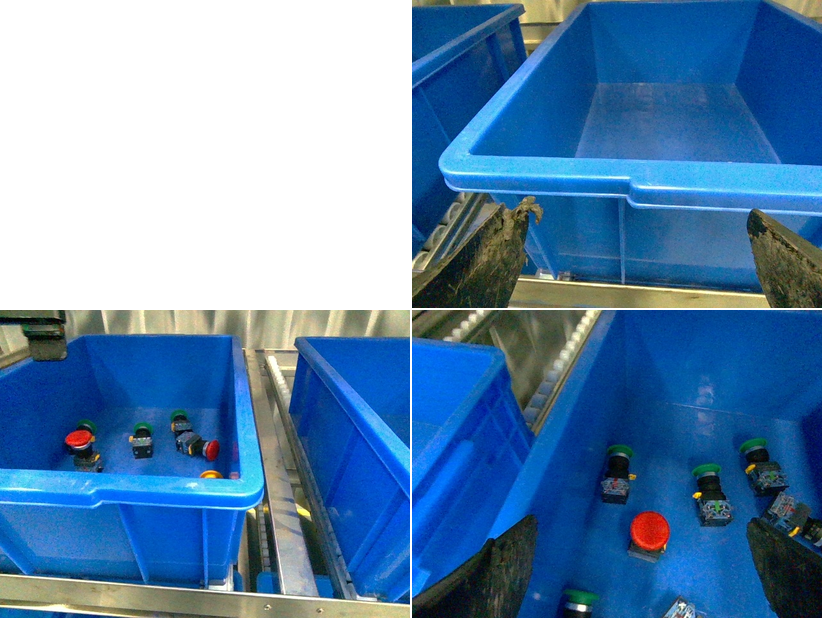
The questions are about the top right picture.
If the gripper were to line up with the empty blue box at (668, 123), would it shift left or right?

right

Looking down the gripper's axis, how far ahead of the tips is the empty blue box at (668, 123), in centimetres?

36.9

